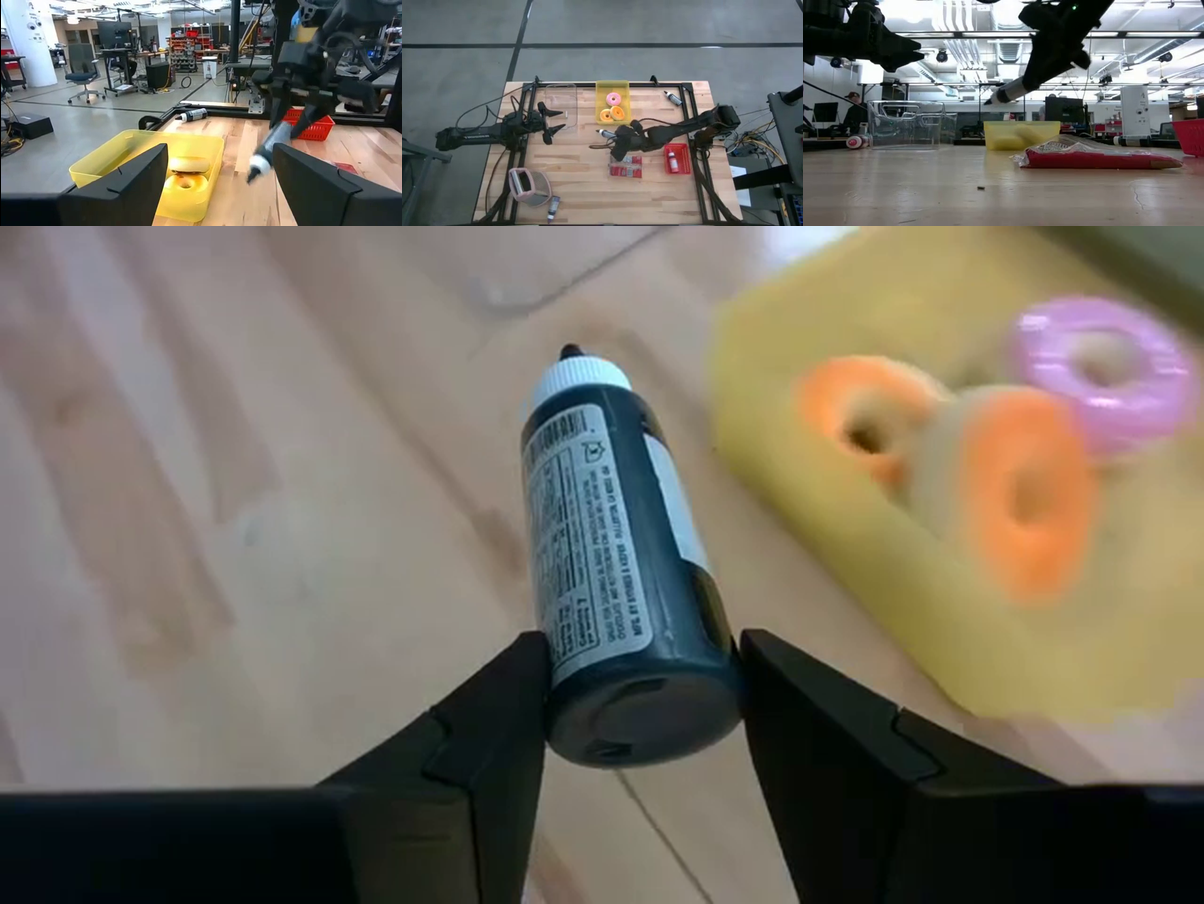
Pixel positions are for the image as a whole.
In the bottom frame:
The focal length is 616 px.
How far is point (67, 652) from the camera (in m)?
0.239
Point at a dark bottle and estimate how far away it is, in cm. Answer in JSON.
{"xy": [612, 584], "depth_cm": 10.4}
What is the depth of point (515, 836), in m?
0.080
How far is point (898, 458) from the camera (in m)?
0.241
